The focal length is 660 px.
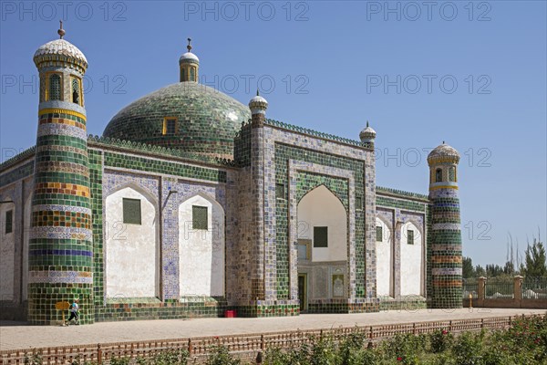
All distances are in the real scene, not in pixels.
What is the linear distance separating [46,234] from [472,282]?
91.7 feet

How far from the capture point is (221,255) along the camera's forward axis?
23.8 meters

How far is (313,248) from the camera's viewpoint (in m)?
28.2

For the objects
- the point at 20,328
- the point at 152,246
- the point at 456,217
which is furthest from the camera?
the point at 456,217

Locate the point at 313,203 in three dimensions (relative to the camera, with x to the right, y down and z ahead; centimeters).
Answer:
(168, 87, 2817)

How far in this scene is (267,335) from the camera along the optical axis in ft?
42.6

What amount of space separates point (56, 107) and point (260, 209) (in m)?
8.00

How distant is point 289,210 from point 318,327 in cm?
741

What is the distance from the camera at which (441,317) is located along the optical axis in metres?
24.4

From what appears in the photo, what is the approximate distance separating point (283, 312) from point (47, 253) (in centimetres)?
913

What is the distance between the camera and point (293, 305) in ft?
79.8

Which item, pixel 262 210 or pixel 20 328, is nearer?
pixel 20 328

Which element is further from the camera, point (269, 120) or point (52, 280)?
point (269, 120)

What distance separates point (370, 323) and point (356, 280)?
8070 mm

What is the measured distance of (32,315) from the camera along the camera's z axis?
1823cm

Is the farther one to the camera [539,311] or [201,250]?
[539,311]

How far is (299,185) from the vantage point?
25500 millimetres

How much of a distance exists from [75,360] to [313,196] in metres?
19.0

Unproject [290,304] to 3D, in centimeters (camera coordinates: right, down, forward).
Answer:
(61, 444, 2420)

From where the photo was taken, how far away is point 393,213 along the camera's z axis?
1252 inches

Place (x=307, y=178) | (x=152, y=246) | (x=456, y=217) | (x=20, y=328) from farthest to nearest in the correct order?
(x=456, y=217) → (x=307, y=178) → (x=152, y=246) → (x=20, y=328)

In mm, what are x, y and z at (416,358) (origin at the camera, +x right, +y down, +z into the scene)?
(2284, 2809, 10625)

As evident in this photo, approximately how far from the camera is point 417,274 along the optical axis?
32.9m
